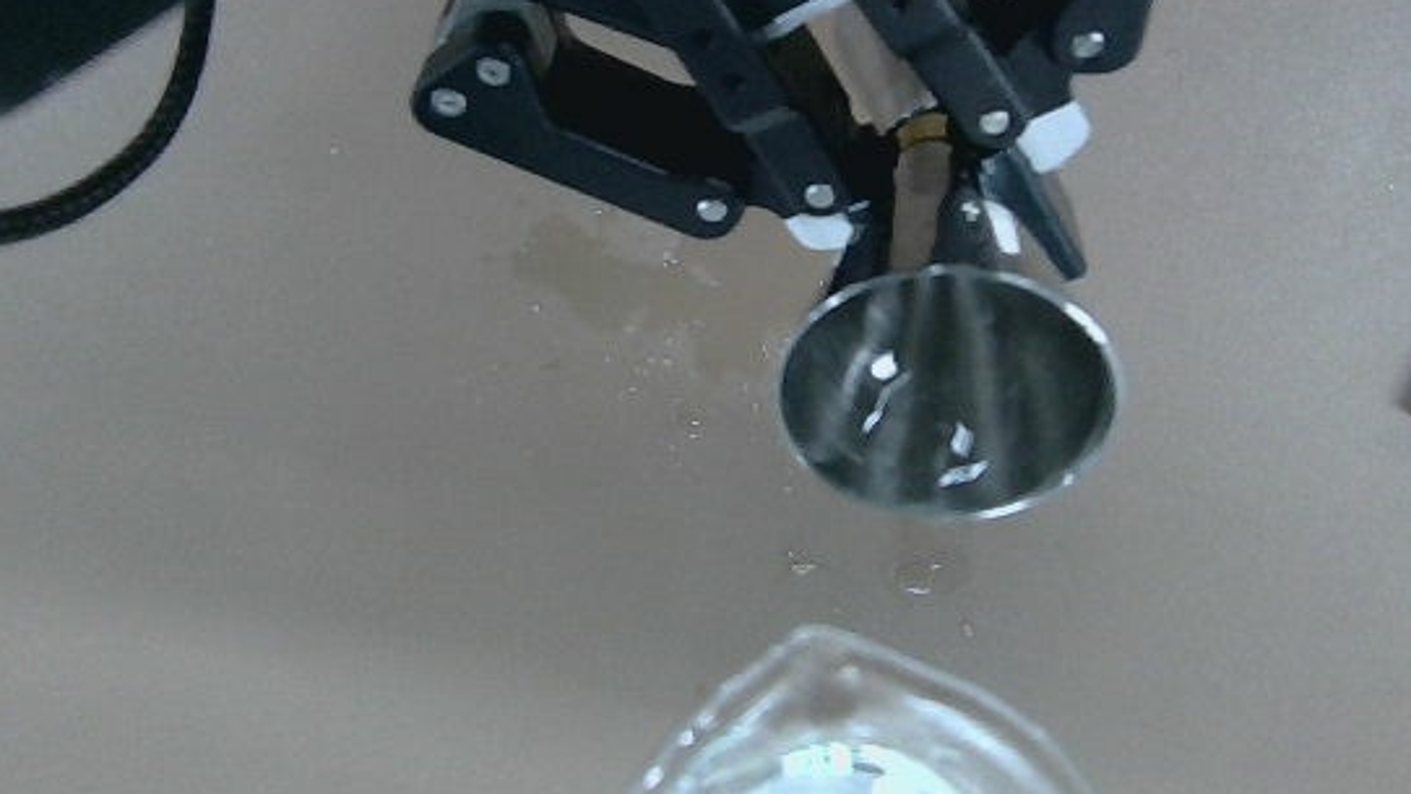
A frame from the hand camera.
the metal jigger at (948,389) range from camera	18 centimetres
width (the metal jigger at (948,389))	5 centimetres
